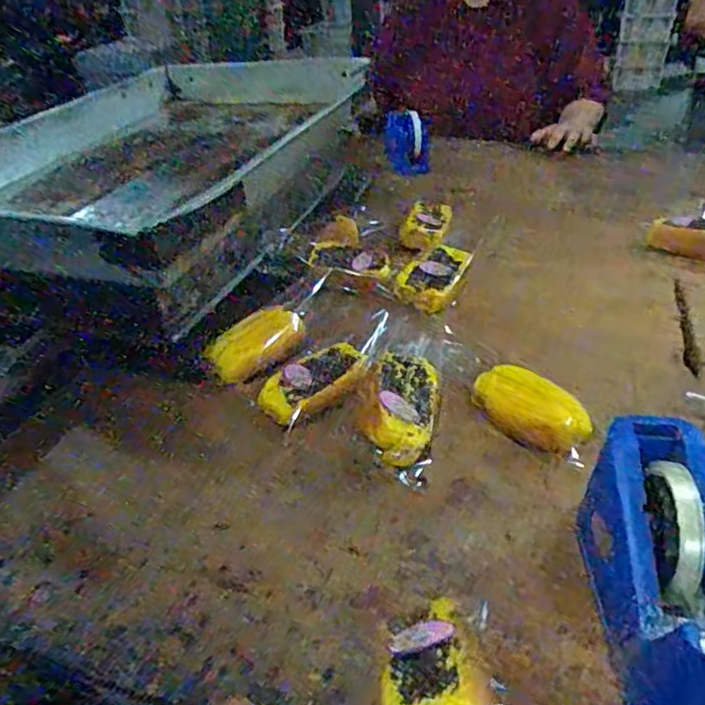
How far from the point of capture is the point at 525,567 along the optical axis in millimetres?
469

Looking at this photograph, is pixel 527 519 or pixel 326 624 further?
pixel 527 519

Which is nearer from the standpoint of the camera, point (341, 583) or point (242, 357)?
point (341, 583)

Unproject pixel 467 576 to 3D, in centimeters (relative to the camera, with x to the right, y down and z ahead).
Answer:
(8.7, 17.0, 46.4)

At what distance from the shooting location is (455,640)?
0.358m

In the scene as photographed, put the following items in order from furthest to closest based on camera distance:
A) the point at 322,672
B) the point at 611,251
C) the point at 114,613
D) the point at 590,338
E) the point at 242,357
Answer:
the point at 611,251 → the point at 590,338 → the point at 242,357 → the point at 114,613 → the point at 322,672

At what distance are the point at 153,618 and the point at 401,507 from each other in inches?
8.45

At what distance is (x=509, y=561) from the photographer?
18.68 inches

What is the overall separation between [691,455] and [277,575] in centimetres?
31.8

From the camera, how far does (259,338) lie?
68.1cm

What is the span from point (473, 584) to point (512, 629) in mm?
42

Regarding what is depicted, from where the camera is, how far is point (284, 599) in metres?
0.464

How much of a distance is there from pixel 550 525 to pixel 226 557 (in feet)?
0.875

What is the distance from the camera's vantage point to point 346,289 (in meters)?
0.829

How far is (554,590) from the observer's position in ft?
1.491

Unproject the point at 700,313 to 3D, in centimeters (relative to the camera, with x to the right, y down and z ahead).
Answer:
(42.1, -4.7, 73.8)

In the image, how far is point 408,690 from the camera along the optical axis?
33.4cm

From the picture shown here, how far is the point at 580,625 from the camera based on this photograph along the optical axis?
17.10 inches

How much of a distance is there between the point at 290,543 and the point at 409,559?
0.324 ft

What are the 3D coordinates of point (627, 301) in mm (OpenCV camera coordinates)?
(361, -67, 802)

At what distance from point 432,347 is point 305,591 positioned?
1.011 ft

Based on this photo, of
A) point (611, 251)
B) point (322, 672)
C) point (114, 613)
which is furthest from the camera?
point (611, 251)

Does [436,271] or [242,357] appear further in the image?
[436,271]
